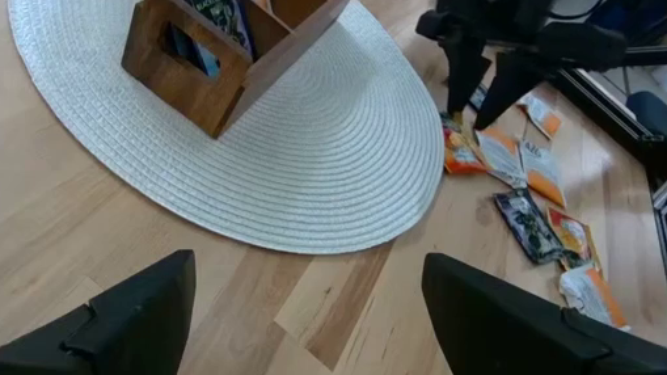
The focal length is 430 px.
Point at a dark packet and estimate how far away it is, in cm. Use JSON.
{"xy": [522, 215], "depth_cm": 40.7}
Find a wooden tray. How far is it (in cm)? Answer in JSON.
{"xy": [211, 98], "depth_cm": 26.5}
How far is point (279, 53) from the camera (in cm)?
28.4
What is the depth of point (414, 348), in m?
0.271
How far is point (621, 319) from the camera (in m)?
0.392
